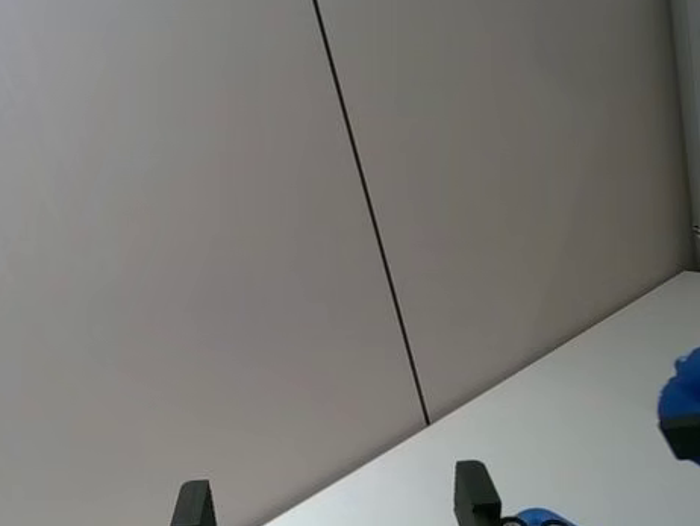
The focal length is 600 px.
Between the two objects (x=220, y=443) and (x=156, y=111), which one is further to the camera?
(x=220, y=443)

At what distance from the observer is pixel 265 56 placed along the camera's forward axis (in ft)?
1.595

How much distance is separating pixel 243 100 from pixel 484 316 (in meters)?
0.332

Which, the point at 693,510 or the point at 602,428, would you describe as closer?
the point at 693,510

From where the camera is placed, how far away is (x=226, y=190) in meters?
0.481

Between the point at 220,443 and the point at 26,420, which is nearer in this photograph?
the point at 26,420

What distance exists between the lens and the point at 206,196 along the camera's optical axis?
1.552ft

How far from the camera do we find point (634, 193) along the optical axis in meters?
0.729

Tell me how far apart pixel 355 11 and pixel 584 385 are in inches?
16.27

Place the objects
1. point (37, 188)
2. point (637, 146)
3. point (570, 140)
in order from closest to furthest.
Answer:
point (37, 188) < point (570, 140) < point (637, 146)

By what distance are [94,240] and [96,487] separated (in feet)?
0.640

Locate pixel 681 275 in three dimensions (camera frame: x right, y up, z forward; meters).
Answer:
(0.421, -0.016, 0.782)

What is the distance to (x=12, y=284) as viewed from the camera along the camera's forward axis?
40.8cm

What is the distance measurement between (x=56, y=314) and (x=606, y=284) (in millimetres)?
601

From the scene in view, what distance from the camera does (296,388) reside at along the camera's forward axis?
0.533 m

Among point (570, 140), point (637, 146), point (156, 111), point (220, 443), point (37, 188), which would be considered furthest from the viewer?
point (637, 146)

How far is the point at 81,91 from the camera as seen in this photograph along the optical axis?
0.418 m

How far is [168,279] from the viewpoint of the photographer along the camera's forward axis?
464mm

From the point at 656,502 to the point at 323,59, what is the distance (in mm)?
429

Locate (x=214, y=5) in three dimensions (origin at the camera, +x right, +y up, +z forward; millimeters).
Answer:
(-105, 198, 460)

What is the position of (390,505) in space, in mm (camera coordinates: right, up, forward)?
(33, -204, 495)

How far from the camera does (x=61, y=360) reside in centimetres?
42.9

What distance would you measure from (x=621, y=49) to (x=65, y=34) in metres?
0.577
